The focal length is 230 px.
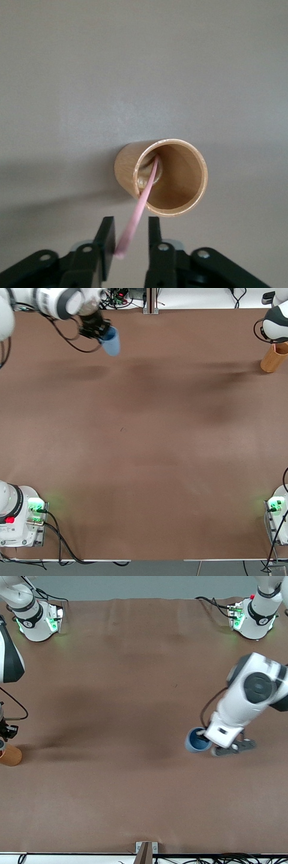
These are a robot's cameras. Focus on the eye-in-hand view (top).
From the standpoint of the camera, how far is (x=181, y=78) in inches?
14.57

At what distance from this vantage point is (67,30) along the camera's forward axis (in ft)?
1.063

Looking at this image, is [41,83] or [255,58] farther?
[255,58]

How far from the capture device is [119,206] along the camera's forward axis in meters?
0.346

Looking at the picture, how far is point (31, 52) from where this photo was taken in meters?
0.312

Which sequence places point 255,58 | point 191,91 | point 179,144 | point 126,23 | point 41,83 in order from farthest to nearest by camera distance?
point 255,58, point 191,91, point 126,23, point 41,83, point 179,144

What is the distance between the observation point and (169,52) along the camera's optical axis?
36.4 cm

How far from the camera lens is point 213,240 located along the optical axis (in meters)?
0.388

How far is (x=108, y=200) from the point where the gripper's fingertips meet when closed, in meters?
0.184

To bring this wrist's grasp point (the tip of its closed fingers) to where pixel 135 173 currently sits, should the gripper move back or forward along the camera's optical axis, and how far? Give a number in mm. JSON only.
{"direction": "forward", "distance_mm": 60}

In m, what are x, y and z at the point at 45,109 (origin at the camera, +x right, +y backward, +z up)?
(-0.134, -0.318, 0.046)

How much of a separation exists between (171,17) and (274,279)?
495 millimetres

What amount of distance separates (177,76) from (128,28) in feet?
0.335

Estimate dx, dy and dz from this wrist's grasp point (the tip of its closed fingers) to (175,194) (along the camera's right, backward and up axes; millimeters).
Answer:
(47, -115, 0)

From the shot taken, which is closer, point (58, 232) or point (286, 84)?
point (58, 232)

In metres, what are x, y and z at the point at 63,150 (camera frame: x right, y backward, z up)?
(-0.111, -0.324, -0.010)

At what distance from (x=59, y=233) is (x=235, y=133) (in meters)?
0.318

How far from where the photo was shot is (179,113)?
1.213 feet

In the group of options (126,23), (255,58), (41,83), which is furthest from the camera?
(255,58)

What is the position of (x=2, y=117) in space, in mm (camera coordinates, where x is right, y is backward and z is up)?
(-186, -304, 35)

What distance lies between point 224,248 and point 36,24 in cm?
45.1

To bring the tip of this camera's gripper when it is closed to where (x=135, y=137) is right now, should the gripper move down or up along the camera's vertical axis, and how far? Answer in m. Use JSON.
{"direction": "up", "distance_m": 0.070}

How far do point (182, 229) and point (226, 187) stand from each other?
0.339 feet

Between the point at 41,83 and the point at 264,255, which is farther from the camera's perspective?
the point at 264,255

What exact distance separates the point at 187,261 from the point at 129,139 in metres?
0.249

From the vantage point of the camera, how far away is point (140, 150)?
0.241m

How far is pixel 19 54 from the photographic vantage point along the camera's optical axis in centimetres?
30.8
